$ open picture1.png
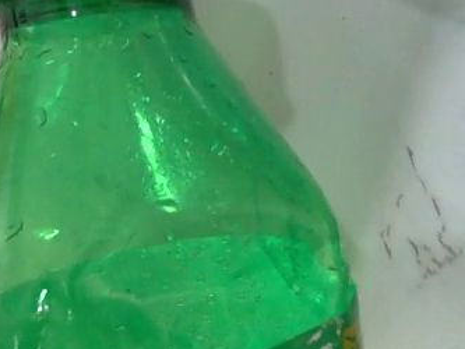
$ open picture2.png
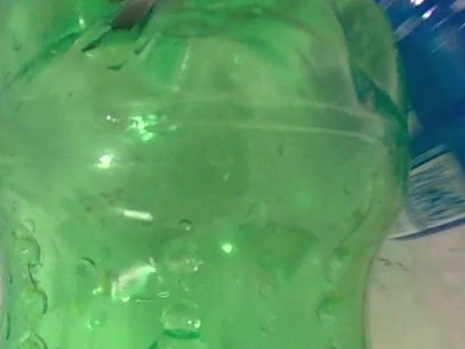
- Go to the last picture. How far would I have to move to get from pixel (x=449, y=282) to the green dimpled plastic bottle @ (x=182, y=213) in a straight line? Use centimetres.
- 10.8 cm
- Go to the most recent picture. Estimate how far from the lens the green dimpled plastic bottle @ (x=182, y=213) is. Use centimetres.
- 6.5 cm
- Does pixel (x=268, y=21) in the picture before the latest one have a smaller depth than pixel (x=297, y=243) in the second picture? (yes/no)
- no
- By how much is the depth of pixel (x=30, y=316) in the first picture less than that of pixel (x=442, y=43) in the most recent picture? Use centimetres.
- 10.0 cm
